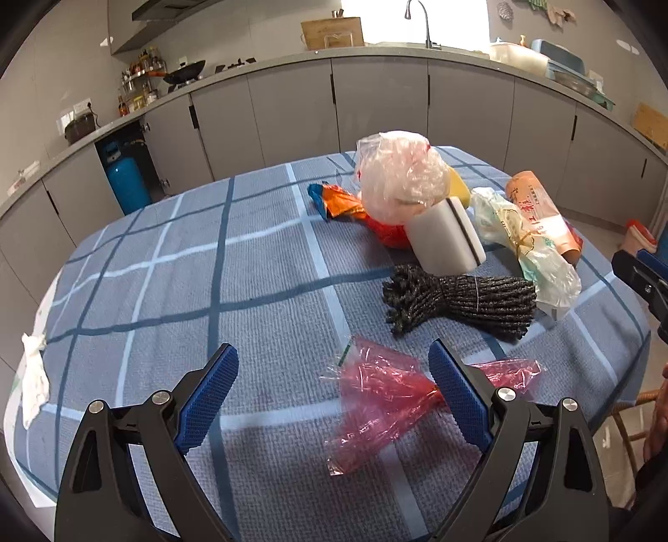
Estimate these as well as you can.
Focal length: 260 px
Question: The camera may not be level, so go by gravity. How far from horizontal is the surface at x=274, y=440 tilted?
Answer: 0 degrees

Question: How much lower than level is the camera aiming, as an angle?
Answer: 44 degrees

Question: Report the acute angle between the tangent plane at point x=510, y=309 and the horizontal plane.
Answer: 60 degrees

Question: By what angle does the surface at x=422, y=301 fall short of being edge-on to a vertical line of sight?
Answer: 31 degrees

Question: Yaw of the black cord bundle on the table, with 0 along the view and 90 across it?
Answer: 75 degrees

